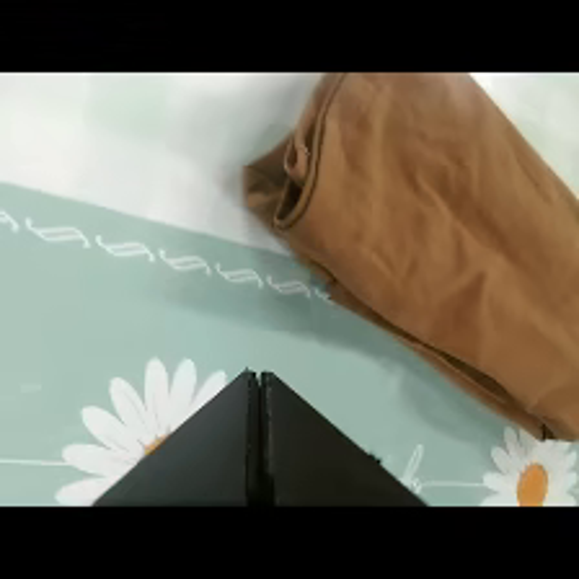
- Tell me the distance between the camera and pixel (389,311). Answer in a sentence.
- The camera sees pixel (389,311) at a depth of 38.7 centimetres.
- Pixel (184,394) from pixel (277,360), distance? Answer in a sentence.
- From pixel (184,394) to pixel (277,360) it is 6.2 centimetres.
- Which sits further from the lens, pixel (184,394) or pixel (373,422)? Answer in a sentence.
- Between pixel (373,422) and pixel (184,394), the object deeper in the scene is pixel (373,422).
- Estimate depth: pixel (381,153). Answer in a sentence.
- Pixel (381,153) sits 37.5 centimetres from the camera.
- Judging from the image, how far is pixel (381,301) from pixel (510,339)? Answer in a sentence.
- Taking depth into account, pixel (381,301) and pixel (510,339) are 11.1 centimetres apart.
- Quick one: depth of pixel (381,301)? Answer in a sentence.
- The image puts pixel (381,301) at a depth of 38.1 centimetres.
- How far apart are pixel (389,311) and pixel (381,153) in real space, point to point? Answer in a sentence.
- The segment joining pixel (389,311) and pixel (381,153) has a length of 9.6 centimetres.
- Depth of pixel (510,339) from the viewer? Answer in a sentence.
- Looking through the camera, pixel (510,339) is about 42.7 centimetres away.
